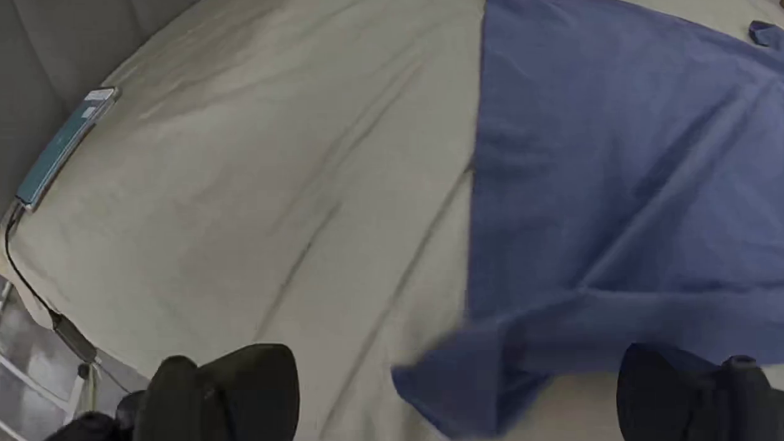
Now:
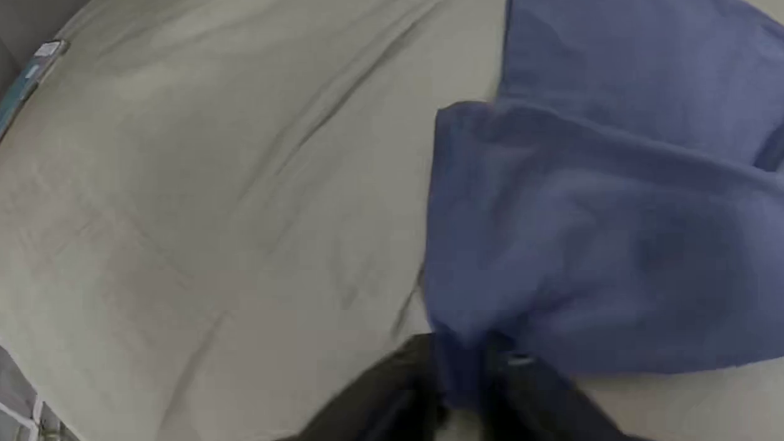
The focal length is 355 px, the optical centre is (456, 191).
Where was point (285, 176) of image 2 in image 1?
[337, 176]
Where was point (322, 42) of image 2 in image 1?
[349, 89]
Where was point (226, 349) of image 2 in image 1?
[301, 287]
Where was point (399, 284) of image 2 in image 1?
[422, 233]
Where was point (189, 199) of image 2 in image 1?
[265, 196]
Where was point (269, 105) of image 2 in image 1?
[317, 132]
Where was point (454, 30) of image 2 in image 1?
[443, 76]
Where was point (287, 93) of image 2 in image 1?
[330, 124]
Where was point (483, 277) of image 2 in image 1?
[477, 225]
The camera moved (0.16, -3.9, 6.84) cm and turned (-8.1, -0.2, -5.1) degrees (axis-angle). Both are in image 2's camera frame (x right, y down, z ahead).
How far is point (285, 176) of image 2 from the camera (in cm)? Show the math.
Same point in image 1: (337, 176)
Lens distortion: too large to triangulate
Depth ≈ 13.6 cm
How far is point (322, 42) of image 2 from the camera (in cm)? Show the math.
Same point in image 1: (349, 89)
Lens distortion: too large to triangulate
Depth ≈ 17.8 cm
